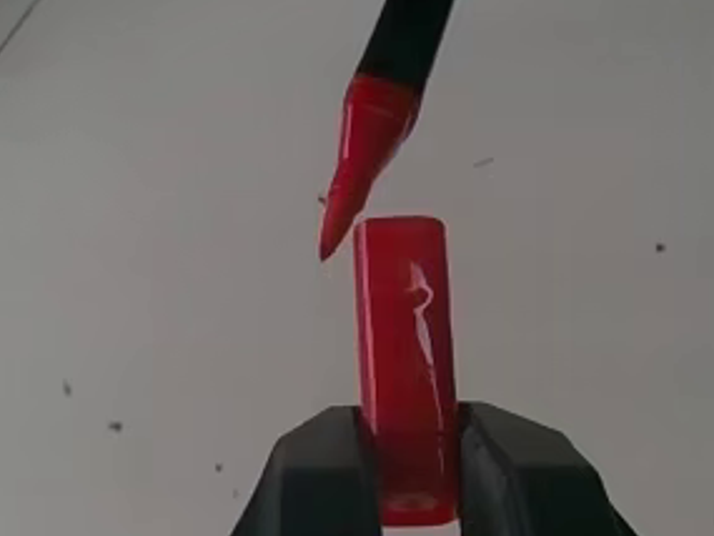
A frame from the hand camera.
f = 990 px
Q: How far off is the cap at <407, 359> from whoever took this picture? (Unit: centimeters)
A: The camera is 10.2 cm from the cap at <407, 359>.
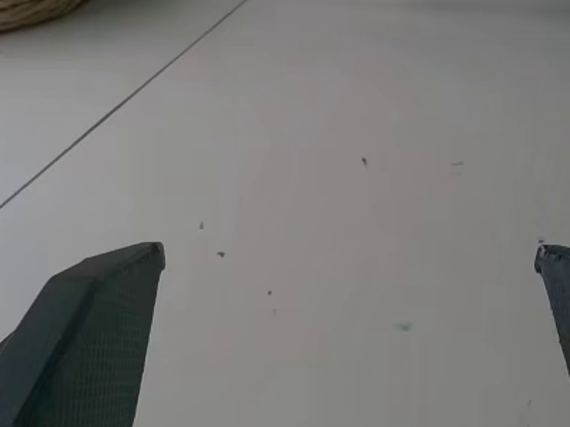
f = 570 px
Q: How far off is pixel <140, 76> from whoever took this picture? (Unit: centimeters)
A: The camera is 35.8 cm from pixel <140, 76>.
